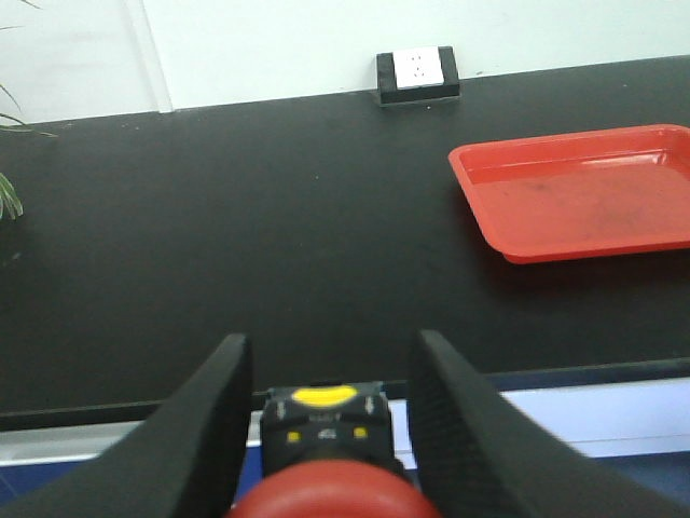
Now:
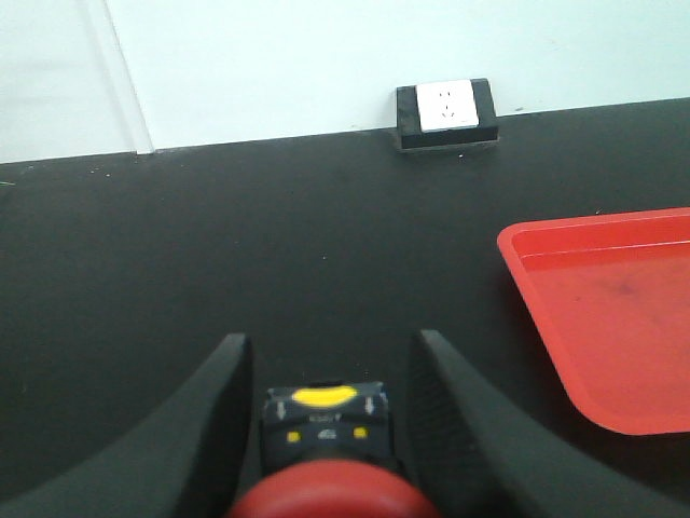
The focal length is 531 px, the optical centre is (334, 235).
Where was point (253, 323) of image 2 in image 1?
[265, 217]
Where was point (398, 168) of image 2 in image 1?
[377, 118]
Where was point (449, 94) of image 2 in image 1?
[419, 58]
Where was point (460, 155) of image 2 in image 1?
[429, 108]
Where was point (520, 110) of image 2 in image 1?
[479, 74]
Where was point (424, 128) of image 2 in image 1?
[399, 86]
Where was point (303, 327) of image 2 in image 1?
[302, 219]
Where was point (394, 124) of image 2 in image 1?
[374, 86]
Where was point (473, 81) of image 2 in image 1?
[440, 48]
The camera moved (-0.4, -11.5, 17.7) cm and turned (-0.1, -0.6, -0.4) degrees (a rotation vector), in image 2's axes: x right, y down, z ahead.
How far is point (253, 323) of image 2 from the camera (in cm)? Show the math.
In image 1: (265, 217)
Lens distortion: small
With the camera's turn undone = (265, 217) rotated by (0.1, 0.6, 0.4) degrees = (271, 216)
Parallax in y = 216 − 323 = -107 px
Pixels from centre = 216 − 235 = -19 px
Depth = (focal length × move down − pixels from centre × move ahead) / parallax = (531 × (-11.5) − (-19) × 17.7) / (-107) = (-6106.5 − (-336.3)) / (-107) = -5770.2 / (-107) = 53.9 cm
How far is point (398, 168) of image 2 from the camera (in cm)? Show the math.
In image 1: (377, 118)
Lens distortion: small
With the camera's turn undone = (377, 118) rotated by (0.1, 0.6, 0.4) degrees = (383, 117)
Parallax in y = 117 − 168 = -51 px
Pixels from centre = 117 − 235 = -118 px
Depth = (focal length × move down − pixels from centre × move ahead) / parallax = (531 × (-11.5) − (-118) × 17.7) / (-51) = (-6106.5 − (-2088.6)) / (-51) = -4017.9 / (-51) = 78.8 cm
